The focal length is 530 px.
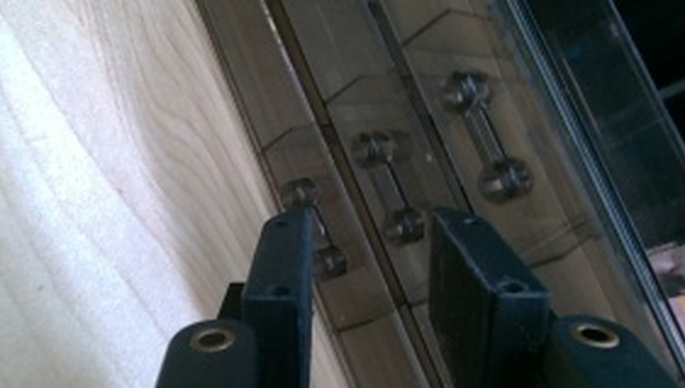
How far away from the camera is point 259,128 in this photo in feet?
0.643

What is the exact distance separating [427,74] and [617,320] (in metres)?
0.081

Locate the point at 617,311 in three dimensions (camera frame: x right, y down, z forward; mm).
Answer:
(67, 29, 129)

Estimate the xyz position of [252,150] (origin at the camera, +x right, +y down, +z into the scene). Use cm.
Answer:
(-3.4, -1.6, 20.0)

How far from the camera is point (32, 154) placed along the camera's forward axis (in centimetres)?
14.5

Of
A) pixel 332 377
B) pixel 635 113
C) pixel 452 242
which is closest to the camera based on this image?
pixel 452 242

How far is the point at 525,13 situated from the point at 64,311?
0.140 metres

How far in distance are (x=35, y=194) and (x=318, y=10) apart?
101 mm

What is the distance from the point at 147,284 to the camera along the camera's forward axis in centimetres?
15.3

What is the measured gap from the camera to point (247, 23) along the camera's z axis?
0.193 meters

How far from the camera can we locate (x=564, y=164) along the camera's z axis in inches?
5.15

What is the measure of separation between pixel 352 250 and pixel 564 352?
0.113 m

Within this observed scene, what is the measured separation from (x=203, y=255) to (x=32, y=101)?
67mm

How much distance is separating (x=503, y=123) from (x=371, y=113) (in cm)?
4.2

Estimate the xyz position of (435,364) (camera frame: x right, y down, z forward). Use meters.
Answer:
(0.029, 0.053, 0.165)

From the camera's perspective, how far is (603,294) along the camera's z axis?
0.431ft

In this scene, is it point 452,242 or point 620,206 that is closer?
point 452,242

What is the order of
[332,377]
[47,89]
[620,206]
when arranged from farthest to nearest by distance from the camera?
[332,377], [47,89], [620,206]

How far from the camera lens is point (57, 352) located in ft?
0.426

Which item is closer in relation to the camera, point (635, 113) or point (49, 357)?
point (49, 357)

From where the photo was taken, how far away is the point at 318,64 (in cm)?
17.5

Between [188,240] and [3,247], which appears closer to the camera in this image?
[3,247]

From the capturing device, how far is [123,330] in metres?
0.143
